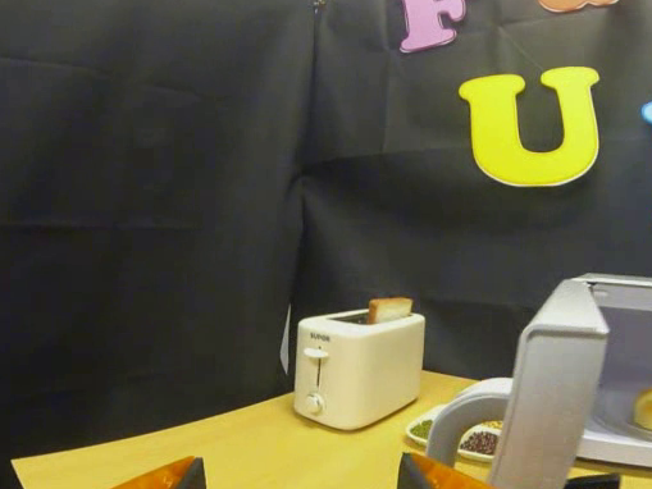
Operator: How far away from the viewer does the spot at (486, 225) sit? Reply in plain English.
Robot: 82.8 cm, roughly.
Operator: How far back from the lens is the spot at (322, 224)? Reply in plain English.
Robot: 105.7 cm from the camera.
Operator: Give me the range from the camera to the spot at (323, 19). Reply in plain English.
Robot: The spot at (323, 19) sits about 114.7 cm away.
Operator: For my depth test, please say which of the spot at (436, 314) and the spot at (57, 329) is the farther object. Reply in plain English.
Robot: That would be the spot at (436, 314).
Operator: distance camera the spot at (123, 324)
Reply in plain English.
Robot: About 75.9 cm.
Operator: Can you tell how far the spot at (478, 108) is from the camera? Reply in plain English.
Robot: Estimated at 85.4 cm.
